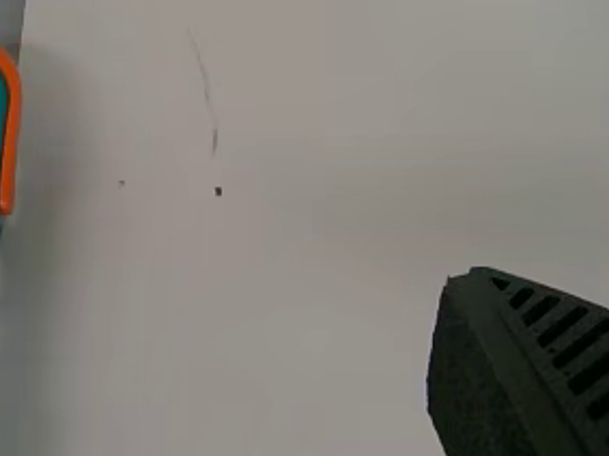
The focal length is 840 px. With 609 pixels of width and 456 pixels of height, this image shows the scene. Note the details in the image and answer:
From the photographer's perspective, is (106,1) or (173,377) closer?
(173,377)

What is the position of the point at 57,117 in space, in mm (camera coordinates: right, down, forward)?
(-155, -69, 508)

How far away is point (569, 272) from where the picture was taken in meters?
0.506

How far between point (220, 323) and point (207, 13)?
0.218 meters

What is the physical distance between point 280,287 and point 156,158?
111 millimetres

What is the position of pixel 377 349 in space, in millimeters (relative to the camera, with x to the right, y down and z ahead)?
(38, 66, 470)

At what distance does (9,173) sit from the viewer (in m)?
0.416

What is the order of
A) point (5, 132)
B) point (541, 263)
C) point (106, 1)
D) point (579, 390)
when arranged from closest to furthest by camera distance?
point (579, 390) < point (5, 132) < point (541, 263) < point (106, 1)

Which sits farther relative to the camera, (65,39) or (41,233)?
(65,39)

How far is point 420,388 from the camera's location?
1.521 ft

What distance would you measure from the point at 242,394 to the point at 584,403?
371mm

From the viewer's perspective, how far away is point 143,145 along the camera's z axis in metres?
0.508

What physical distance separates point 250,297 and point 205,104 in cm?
13.3

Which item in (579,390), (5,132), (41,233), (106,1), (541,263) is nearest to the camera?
(579,390)

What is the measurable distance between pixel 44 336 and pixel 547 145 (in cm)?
32.6

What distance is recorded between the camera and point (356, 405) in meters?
0.455

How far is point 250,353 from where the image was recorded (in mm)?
459

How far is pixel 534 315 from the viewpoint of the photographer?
0.106 m

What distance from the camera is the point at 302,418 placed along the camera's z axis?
44.8 centimetres

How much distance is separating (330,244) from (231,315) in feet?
0.238

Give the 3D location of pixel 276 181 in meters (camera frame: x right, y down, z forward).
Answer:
(-0.018, -0.028, 0.508)

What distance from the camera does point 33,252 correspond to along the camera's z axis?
46.8cm
